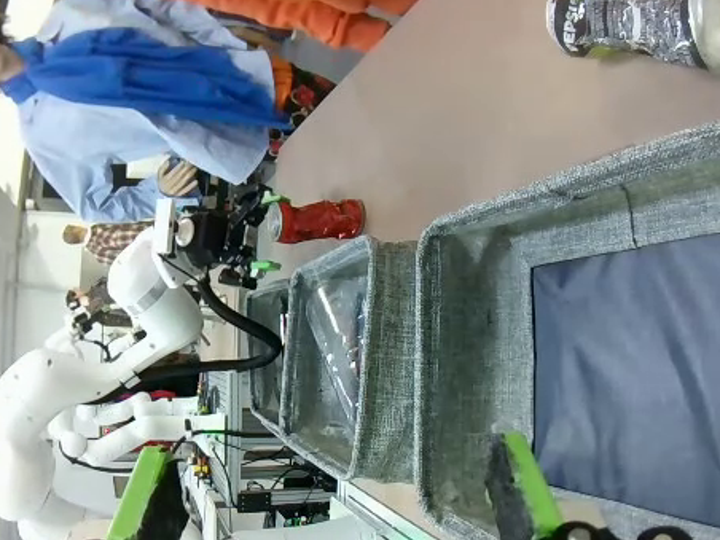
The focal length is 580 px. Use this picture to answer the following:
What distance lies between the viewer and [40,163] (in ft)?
4.049

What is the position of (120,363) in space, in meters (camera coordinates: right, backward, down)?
(-0.354, -0.793, 0.137)

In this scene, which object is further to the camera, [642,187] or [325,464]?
[325,464]

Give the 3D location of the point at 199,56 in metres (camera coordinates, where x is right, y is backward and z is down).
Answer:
(-0.345, -1.177, -0.474)

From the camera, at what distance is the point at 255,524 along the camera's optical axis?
228.5 centimetres

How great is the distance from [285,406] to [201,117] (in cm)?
72.8

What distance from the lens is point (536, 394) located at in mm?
407

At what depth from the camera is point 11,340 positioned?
4803mm

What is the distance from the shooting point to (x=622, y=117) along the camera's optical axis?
0.356m

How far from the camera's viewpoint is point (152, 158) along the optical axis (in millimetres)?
1257

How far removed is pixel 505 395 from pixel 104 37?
115.7 centimetres

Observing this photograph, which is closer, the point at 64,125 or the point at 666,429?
the point at 666,429

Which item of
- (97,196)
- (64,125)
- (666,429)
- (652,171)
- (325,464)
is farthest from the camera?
(97,196)

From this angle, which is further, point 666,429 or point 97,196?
point 97,196

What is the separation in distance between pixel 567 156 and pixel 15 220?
5.885 metres

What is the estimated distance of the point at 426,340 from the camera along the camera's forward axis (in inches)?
16.43

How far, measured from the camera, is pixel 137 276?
779mm

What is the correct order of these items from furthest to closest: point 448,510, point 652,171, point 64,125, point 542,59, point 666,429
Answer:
1. point 64,125
2. point 542,59
3. point 448,510
4. point 666,429
5. point 652,171

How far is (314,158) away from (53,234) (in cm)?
507.9

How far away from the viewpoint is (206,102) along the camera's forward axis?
1.175 m

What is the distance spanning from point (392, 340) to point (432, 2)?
39.1 centimetres

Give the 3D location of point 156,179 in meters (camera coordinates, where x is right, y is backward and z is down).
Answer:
(-0.474, -1.285, -0.217)

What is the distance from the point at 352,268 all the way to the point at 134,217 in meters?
0.924
